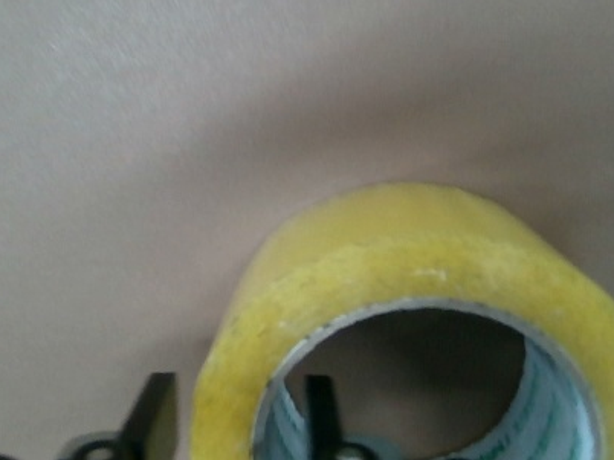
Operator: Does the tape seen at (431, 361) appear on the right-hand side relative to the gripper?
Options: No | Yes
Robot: Yes
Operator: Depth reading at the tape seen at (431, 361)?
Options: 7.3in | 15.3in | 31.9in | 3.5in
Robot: 7.3in
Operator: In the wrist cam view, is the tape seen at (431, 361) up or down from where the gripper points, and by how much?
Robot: 0.2in up
